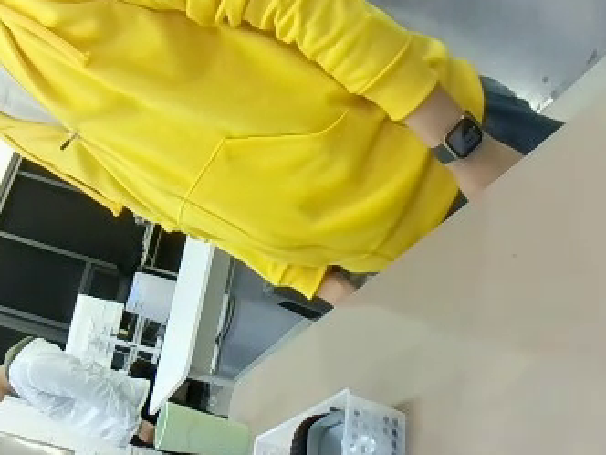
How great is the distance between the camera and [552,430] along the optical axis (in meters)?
0.451

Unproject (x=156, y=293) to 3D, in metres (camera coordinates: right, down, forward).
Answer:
(-1.140, 0.500, 5.010)

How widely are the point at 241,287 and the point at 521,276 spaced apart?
361.7 cm

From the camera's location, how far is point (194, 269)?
2337 millimetres

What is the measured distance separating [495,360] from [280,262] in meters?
0.424

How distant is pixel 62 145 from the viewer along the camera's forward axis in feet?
2.654

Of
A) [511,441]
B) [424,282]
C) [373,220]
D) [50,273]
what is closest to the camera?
[511,441]

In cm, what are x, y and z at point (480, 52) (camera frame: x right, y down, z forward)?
(74.6, -74.9, 266.0)

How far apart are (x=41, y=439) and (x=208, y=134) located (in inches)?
190.42

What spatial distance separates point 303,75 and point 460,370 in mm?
349

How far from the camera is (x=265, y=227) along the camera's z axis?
80.2 centimetres

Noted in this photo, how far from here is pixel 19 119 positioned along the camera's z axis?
80.4 cm

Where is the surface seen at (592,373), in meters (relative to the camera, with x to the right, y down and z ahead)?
(0.207, 0.101, 0.432)

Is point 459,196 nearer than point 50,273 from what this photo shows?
Yes

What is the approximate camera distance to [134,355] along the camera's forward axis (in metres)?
5.035

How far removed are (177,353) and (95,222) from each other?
13.111ft

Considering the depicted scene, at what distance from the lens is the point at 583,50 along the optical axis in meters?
1.973

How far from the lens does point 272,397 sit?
107.8cm

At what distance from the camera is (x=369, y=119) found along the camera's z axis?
75.2 cm

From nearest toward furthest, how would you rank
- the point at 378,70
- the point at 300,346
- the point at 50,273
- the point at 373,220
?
the point at 378,70, the point at 373,220, the point at 300,346, the point at 50,273

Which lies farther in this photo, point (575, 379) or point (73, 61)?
point (73, 61)

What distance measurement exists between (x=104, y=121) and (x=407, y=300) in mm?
400
